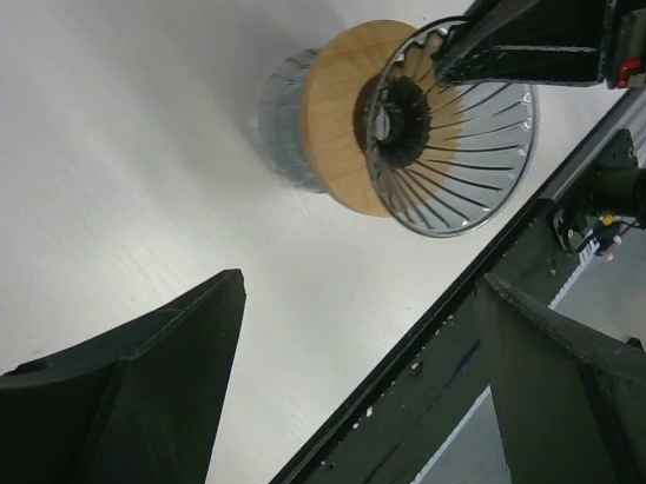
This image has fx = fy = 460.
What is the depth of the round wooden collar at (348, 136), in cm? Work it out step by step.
True span: about 10.2 cm
Opposite edges: (340, 201), (363, 24)
Span in the image = sqrt((363 - 340)^2 + (201 - 24)^2) = 178 px
Distance = focal length * true span / span in the image = 460 * 10.2 / 178 = 26.4 cm
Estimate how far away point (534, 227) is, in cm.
54.7
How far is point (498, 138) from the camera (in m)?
0.274
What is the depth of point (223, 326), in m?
0.129
